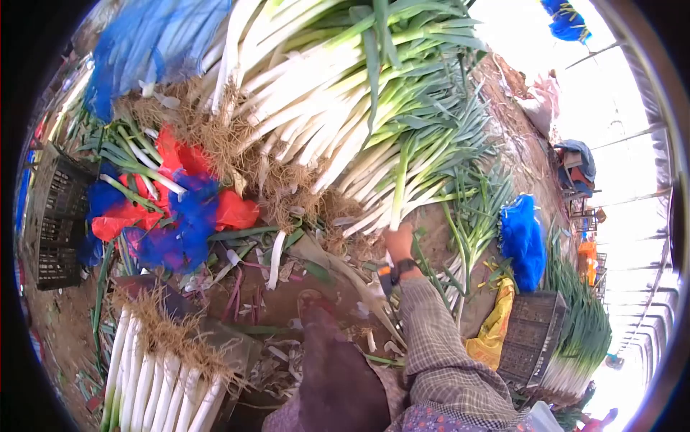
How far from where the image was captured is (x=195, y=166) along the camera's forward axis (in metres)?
0.477

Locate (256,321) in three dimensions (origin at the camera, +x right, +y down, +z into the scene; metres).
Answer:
(-0.274, 0.271, 0.562)

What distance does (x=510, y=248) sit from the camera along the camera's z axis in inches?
32.93

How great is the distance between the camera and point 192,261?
0.493 meters

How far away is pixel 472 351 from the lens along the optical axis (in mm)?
730

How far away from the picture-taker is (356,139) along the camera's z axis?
0.550 metres

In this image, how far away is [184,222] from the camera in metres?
0.457

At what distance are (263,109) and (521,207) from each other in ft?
3.831

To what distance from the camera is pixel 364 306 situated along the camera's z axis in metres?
0.666

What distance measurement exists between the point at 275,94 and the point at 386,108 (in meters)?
0.322

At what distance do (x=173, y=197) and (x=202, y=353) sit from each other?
43.7cm

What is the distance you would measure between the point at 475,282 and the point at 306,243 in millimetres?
723

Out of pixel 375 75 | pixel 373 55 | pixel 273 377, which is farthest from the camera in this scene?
pixel 273 377

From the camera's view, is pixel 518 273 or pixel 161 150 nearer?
pixel 161 150

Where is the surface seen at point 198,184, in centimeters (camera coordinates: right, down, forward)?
(-39.7, -11.6, 47.0)

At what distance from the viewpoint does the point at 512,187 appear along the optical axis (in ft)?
3.106

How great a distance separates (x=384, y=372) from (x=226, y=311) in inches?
19.62

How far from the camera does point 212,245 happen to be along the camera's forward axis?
552 millimetres

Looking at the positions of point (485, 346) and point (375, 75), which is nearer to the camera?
point (375, 75)

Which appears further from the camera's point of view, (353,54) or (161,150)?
(161,150)

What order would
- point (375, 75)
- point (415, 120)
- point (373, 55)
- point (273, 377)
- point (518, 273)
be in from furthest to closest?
point (518, 273)
point (415, 120)
point (273, 377)
point (375, 75)
point (373, 55)

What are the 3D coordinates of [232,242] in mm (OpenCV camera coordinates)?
(-338, 38, 569)

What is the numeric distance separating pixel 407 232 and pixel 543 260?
1.305m
